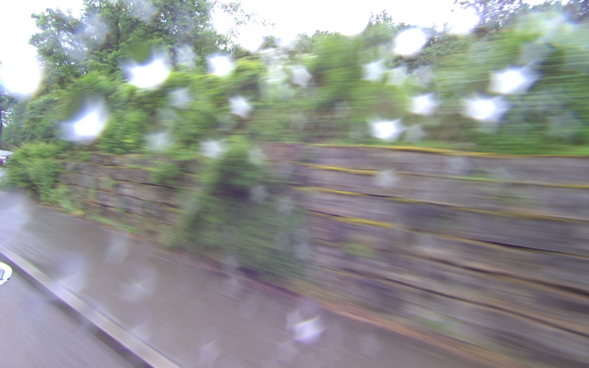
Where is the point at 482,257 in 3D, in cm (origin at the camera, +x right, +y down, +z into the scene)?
(209, 70, 340)

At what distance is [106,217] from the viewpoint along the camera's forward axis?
7887mm

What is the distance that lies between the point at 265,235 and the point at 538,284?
3351 mm

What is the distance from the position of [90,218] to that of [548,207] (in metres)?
9.50

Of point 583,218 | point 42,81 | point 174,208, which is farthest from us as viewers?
point 42,81

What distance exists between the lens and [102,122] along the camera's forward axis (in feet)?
33.3

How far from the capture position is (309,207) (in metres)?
4.71

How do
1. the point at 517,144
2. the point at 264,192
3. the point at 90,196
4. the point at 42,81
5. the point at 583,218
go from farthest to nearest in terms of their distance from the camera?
the point at 42,81
the point at 90,196
the point at 264,192
the point at 517,144
the point at 583,218

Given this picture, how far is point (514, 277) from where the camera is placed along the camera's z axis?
3321 millimetres

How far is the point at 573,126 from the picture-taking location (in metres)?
3.58

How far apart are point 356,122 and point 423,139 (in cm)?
110

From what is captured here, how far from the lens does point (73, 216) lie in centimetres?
832

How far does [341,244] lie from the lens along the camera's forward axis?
14.4ft

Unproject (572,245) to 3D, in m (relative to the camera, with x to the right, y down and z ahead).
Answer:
(2.84, 0.52, 3.11)

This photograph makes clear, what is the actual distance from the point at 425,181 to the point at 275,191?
2282mm

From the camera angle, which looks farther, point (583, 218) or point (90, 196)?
point (90, 196)

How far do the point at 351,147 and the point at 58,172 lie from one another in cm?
1004

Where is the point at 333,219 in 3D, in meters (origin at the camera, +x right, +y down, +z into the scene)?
(0.56, 0.39, 4.55)

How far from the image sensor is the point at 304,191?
4874 millimetres

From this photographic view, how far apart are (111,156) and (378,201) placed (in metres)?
7.93

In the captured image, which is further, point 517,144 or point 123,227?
point 123,227

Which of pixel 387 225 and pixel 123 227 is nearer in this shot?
pixel 387 225

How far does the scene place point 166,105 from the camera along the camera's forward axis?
7.72 m
